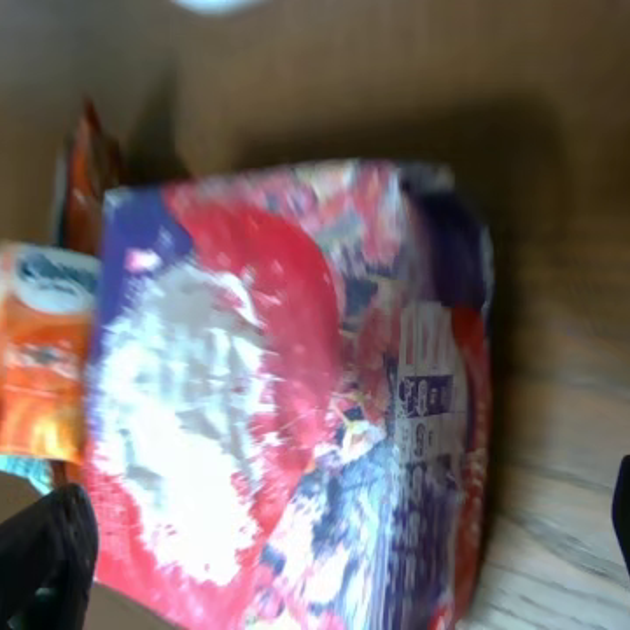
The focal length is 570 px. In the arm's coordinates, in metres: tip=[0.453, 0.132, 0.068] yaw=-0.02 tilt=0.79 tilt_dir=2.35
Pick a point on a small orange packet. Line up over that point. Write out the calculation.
Small orange packet: at (21, 408)
Where the gripper would land: (417, 491)
Gap right in the picture ≈ -0.135 m
Gap up in the picture ≈ 0.010 m
Picture right, in the arm's axes = (cos(yaw), sin(yaw)) = (cos(-0.02), sin(-0.02)) = (1.000, -0.020)
Picture up, in the arm's axes = (-sin(yaw), cos(yaw)) = (0.020, 1.000)
Move = gap right × picture right + gap up × picture up = -0.135 × (1.000, -0.020) + 0.010 × (0.020, 1.000) = (-0.135, 0.013) m
Target = tip + move = (0.453, 0.132) + (-0.135, 0.013) = (0.318, 0.145) m
Distance to move = √((-0.135)² + 0.013²) = 0.136 m
Lined up already (within 0.02 m)? 0.136 ≥ 0.02, so no
